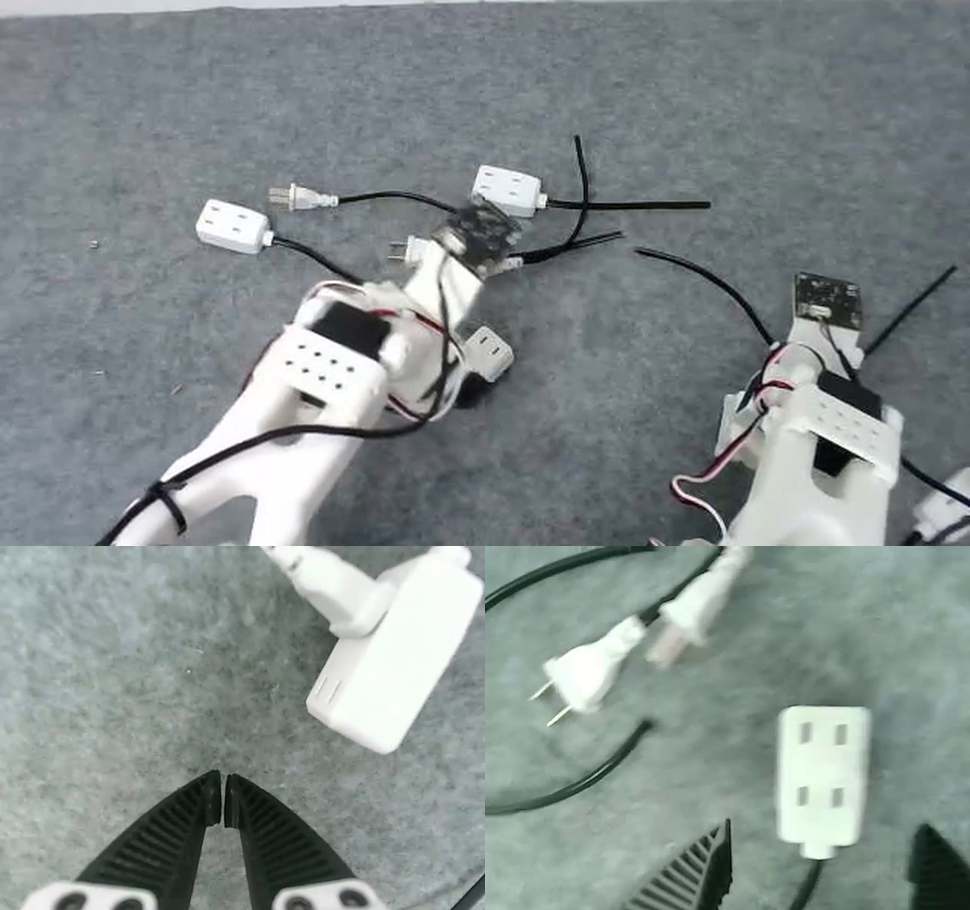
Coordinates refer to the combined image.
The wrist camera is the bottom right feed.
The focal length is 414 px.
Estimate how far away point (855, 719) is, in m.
0.141
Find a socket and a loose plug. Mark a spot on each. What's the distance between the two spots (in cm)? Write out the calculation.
Socket: at (823, 774), depth ≈ 14.5 cm
Loose plug: at (582, 679), depth ≈ 14.4 cm
Offset across the image ≈ 9.0 cm
Depth offset = 14.5 − 14.4 = 0.1 cm
Total distance = √(offset across the image² + depth offset²) = √(9.0² + 0.1²) = 9.0 cm
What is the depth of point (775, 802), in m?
0.151
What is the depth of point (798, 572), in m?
0.142
